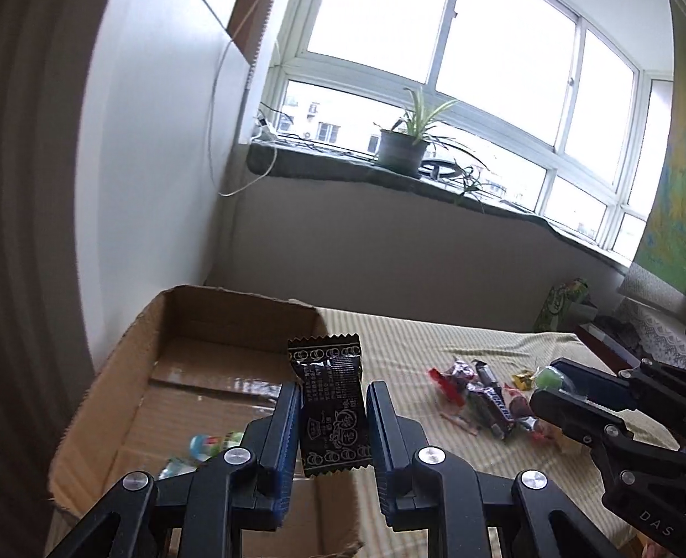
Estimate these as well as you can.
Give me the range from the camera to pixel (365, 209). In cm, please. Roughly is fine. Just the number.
86
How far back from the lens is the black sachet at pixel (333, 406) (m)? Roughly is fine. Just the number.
0.12
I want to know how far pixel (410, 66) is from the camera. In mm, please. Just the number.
1402
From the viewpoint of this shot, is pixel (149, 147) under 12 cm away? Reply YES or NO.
NO
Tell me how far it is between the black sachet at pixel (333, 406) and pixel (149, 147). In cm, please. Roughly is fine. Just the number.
31
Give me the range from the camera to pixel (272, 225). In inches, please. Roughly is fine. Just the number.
33
